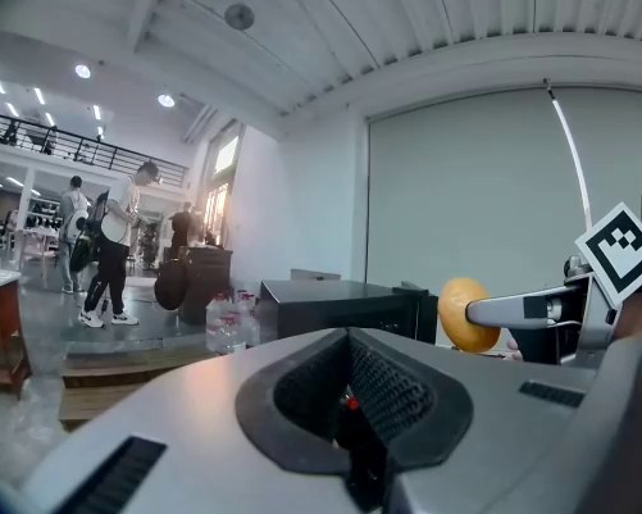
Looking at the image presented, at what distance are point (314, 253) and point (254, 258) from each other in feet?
3.825

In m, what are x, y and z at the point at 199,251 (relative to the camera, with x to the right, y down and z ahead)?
(-1.497, -0.038, 2.237)

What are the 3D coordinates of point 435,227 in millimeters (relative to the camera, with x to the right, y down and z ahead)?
(967, -240, 1459)

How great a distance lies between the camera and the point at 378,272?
1.783 m

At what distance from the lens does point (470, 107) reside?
1185mm

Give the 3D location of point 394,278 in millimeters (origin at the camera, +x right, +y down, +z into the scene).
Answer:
(659, 208, 1683)

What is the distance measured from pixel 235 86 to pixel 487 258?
3.235 meters

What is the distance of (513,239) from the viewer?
3.453ft

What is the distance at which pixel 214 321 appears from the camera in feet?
5.787

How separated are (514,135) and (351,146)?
5.091ft

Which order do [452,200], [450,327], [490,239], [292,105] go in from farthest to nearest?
[292,105] → [452,200] → [490,239] → [450,327]

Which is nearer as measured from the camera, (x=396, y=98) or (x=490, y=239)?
(x=490, y=239)

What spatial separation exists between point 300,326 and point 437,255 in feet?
4.779

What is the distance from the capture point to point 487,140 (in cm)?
113.0

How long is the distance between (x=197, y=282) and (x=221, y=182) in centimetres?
376.2

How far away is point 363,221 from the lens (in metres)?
1.814

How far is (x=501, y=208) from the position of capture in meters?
1.103

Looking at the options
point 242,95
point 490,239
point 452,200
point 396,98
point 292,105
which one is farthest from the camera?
point 292,105

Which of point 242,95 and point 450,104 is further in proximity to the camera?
point 242,95

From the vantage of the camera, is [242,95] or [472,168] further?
[242,95]

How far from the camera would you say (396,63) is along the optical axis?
1.315 m

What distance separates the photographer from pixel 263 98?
81.19 inches

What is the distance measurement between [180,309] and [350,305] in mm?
2766
